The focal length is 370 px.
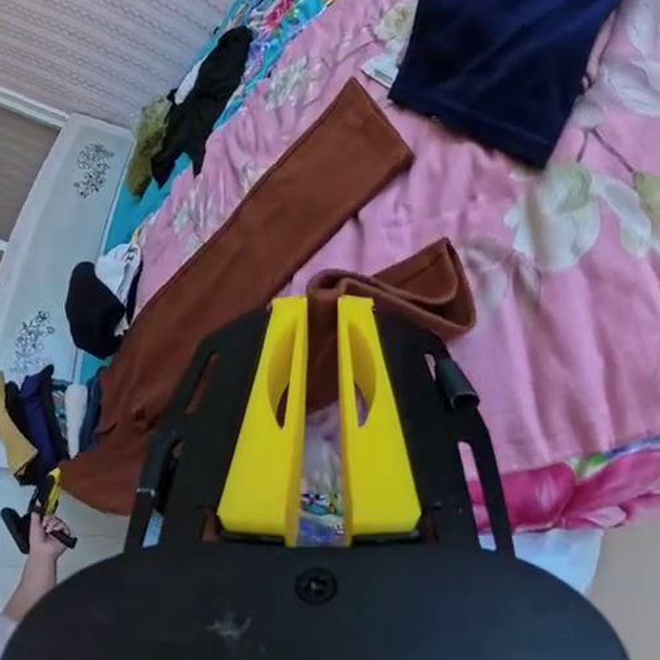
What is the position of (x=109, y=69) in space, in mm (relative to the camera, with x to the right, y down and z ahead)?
(-1215, -1411, 1471)

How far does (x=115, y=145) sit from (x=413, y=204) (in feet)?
7.18

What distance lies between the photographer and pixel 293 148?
538 millimetres

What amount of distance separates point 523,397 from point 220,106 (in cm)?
106.0

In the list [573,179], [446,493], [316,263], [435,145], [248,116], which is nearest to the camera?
[446,493]

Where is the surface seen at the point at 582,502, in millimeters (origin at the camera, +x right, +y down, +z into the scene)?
(191, 133, 226)

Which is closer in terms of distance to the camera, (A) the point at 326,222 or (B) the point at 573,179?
(B) the point at 573,179

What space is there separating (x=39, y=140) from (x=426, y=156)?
241.9 centimetres

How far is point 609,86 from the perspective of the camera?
212mm

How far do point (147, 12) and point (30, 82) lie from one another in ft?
2.69

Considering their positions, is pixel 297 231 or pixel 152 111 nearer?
pixel 297 231

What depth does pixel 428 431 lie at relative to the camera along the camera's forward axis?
77 mm

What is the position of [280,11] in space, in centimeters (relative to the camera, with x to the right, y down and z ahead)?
(-13.8, -94.1, 82.8)

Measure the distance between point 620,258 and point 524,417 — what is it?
0.438 feet

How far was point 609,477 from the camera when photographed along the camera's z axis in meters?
0.21

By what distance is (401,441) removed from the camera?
0.07 metres

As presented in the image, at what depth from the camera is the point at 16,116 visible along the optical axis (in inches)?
57.75

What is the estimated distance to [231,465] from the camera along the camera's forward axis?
2.73 inches

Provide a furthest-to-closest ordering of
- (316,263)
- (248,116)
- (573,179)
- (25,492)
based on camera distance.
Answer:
(25,492) → (248,116) → (316,263) → (573,179)

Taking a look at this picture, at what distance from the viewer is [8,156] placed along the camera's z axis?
1.46 metres

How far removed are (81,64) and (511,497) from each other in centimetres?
243.7

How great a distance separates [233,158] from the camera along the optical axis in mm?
707

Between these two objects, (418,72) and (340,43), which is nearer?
(418,72)
